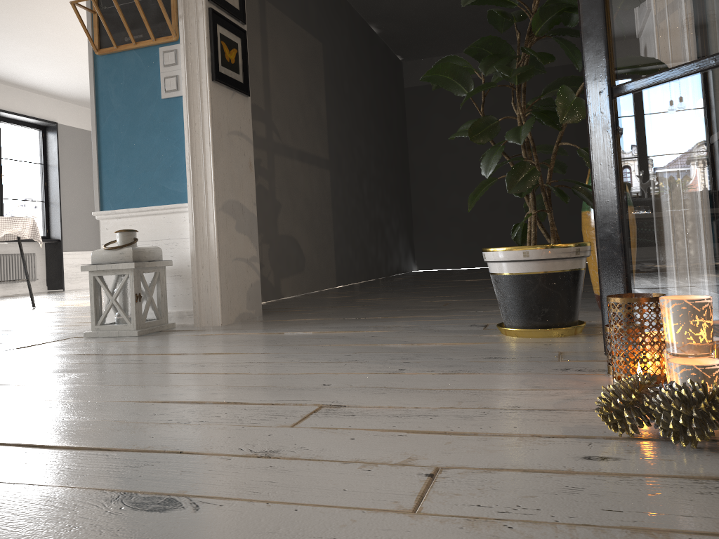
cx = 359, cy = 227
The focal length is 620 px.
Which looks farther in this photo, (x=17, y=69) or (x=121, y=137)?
(x=17, y=69)

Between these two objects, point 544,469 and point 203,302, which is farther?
point 203,302

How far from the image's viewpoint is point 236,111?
10.6 ft

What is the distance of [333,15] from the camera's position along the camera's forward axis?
6.17m

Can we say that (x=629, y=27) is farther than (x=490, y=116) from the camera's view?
No

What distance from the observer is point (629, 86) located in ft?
4.83

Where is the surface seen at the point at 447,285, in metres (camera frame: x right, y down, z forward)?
(0.71, 0.47, 4.99)

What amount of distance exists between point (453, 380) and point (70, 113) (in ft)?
33.3

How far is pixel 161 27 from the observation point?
3089 millimetres

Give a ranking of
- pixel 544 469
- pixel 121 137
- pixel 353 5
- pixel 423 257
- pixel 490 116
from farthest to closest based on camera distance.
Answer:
pixel 423 257
pixel 353 5
pixel 121 137
pixel 490 116
pixel 544 469

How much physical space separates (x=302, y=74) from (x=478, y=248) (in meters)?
4.19

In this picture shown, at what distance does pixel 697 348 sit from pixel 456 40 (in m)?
7.62

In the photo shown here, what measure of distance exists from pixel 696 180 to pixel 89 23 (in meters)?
3.00

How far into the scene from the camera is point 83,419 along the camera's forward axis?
1270 mm

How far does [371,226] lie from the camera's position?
687cm

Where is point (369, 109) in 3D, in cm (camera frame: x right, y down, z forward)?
(12, -136, 714)

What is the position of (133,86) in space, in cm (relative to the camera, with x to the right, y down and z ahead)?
(-114, -71, 314)

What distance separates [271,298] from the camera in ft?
14.5

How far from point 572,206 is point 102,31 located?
256 inches

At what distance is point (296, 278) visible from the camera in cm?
486

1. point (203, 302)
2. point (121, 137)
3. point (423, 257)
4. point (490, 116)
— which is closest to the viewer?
point (490, 116)

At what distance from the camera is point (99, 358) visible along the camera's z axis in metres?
2.13

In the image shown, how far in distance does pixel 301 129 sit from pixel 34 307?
9.10 ft
